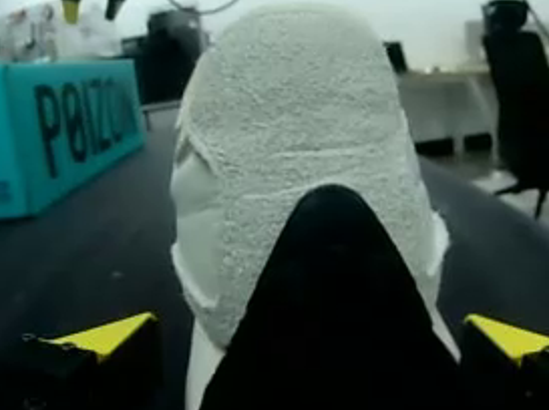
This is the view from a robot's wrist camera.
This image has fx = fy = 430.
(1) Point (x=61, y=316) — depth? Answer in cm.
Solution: Roughly 20.4 centimetres
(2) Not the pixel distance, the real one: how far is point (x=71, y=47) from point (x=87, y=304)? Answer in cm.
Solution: Roughly 306.1 centimetres
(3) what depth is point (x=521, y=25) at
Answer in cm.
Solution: Roughly 157.0 centimetres
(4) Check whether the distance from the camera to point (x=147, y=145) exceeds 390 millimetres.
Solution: Yes
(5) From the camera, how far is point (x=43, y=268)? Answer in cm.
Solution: Roughly 26.7 centimetres
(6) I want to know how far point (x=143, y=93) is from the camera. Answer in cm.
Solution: Roughly 272.9 centimetres
